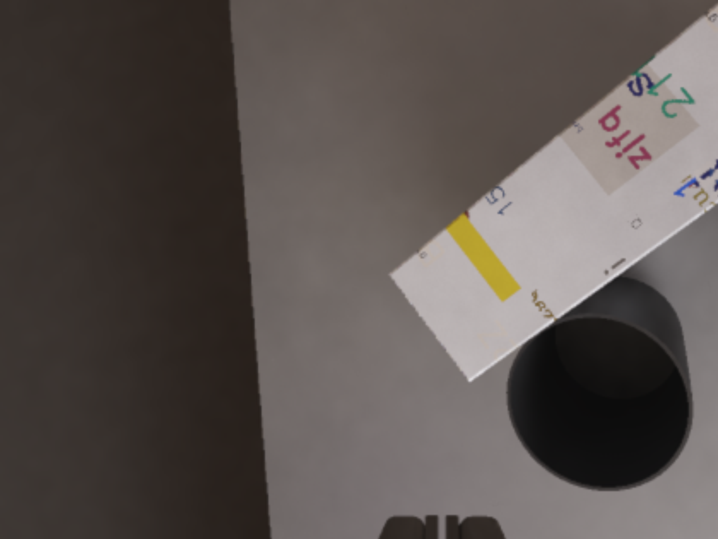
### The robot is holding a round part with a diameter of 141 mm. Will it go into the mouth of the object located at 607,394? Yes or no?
No

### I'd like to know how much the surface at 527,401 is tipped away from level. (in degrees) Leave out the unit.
89

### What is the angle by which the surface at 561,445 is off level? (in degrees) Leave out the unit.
89

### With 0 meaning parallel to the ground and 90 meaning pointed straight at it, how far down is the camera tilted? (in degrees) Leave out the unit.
64

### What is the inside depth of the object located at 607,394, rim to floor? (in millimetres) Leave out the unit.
116

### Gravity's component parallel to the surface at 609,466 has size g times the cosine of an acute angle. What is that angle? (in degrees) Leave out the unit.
1

